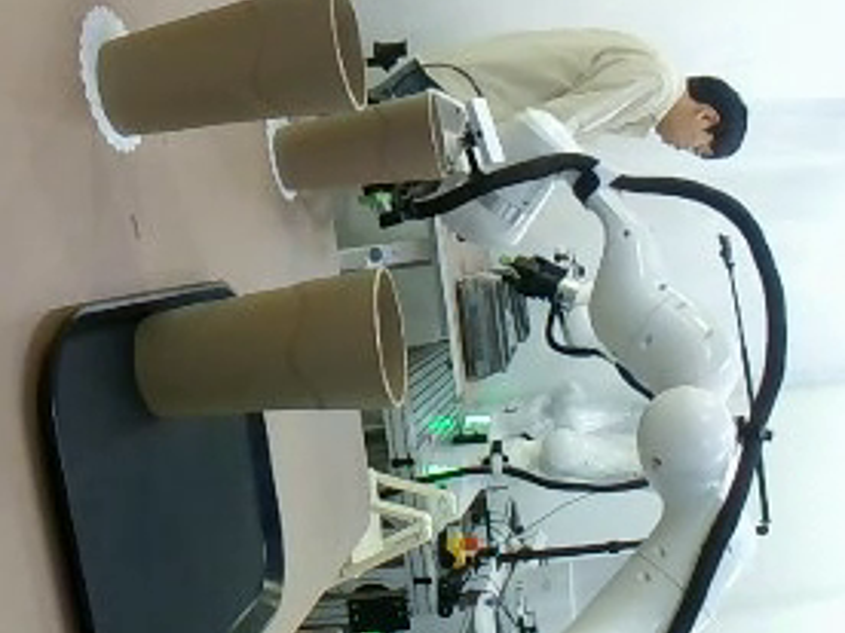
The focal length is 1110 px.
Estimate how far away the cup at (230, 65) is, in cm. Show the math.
Physical span ~ 7.2 cm
Edge pixels: (223, 6), (237, 122)
Span in pixels = sqrt((237 - 223)**2 + (122 - 6)**2) = 117 px
Distance from the camera = focal length * physical span / span in pixels = 1110 * 7.2 / 117 = 68.3 cm
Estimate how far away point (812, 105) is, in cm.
314.4
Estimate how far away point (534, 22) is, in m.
3.069
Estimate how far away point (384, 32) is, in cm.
312.4
